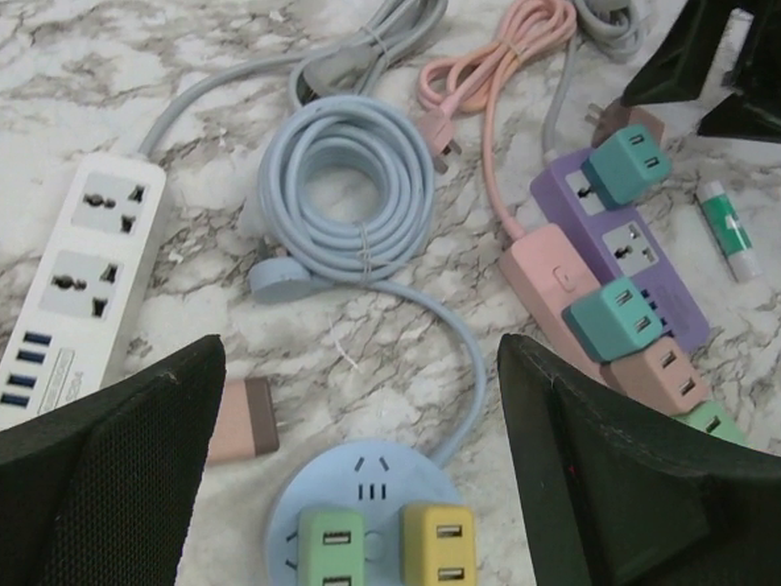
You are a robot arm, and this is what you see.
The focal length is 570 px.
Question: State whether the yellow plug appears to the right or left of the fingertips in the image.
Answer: right

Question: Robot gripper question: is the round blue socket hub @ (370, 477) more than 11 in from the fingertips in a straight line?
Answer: nope

